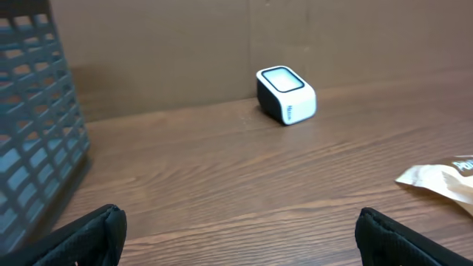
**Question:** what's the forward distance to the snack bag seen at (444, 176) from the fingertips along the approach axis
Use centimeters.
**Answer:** The snack bag is 16.6 cm ahead.

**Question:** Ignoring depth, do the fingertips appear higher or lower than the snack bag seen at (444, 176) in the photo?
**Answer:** In the photo, the fingertips appear lower than the snack bag seen at (444, 176).

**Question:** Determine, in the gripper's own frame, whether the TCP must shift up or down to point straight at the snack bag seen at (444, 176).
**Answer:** Shift down.

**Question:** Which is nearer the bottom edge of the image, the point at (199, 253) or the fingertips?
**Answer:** The point at (199, 253) is nearer the bottom of the image than the fingertips.

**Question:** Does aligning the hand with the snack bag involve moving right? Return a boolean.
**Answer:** True

